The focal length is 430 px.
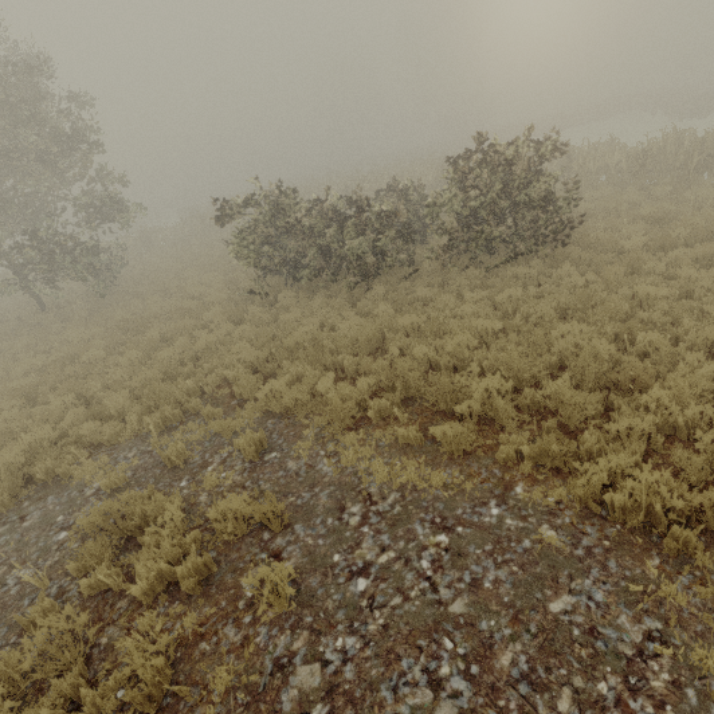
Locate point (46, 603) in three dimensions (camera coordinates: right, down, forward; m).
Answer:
(-3.73, 2.97, 5.44)

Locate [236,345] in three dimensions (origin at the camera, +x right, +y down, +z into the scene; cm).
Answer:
(-296, -29, 1090)

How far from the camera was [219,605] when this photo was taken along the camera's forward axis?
5.08 m

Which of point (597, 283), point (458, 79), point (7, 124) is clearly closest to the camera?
point (597, 283)

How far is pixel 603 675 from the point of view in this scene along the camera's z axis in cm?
350

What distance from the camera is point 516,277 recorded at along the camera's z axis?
1103cm

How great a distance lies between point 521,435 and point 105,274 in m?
21.1

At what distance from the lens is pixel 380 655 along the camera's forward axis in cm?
412

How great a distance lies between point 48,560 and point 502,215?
11954 millimetres

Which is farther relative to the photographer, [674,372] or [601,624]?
[674,372]

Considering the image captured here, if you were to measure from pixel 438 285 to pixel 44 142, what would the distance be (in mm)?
14790

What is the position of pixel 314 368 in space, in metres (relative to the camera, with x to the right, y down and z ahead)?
(-0.89, 0.24, 9.35)

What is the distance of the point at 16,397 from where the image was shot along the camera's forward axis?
10.8m

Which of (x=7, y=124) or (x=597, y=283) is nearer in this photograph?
(x=597, y=283)

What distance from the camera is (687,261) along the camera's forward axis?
8.78 metres

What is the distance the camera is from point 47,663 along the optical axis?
4895 mm

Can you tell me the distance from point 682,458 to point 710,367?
78.2 inches

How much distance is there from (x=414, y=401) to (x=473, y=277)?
5.02 m

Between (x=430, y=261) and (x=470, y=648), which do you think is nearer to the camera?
(x=470, y=648)

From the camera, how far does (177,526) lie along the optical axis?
6.05 meters

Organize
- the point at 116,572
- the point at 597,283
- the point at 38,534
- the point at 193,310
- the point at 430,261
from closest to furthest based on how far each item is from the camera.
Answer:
the point at 116,572 < the point at 38,534 < the point at 597,283 < the point at 430,261 < the point at 193,310
